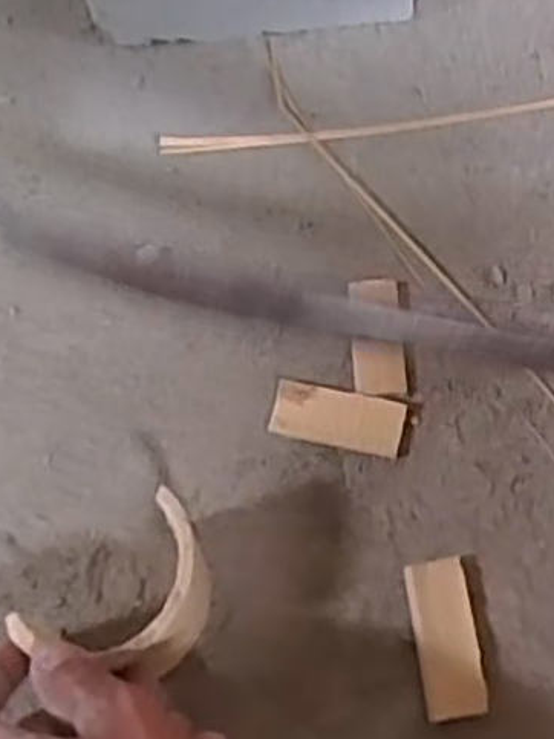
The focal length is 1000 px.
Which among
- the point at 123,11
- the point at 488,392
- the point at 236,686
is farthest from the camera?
the point at 123,11

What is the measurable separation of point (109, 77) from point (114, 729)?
0.39 meters

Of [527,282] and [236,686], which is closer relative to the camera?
[236,686]

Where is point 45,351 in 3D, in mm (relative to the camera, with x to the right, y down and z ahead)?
(-118, -11, 537)

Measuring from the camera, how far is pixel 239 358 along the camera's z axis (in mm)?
521

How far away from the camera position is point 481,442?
1.617ft

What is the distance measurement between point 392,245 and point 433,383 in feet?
0.27

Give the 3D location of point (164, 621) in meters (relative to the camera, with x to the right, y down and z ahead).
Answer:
(-0.042, 0.096, 0.417)

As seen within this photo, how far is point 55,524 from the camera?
50.1cm

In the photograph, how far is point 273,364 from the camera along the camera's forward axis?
51.9cm

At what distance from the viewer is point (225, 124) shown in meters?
0.58

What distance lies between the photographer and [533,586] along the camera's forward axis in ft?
1.52

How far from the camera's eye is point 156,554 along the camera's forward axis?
19.28 inches

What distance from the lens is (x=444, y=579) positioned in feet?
1.52

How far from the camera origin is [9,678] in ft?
1.36

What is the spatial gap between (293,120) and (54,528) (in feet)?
0.85

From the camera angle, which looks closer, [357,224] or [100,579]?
[100,579]

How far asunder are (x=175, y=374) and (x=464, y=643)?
0.19m

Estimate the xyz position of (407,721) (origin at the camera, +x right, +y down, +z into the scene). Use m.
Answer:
(0.056, 0.146, 0.444)

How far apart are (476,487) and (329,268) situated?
139mm

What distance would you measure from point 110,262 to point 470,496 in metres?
0.23

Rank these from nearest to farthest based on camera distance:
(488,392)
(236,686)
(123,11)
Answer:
(236,686) < (488,392) < (123,11)

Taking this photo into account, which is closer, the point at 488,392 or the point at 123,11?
the point at 488,392
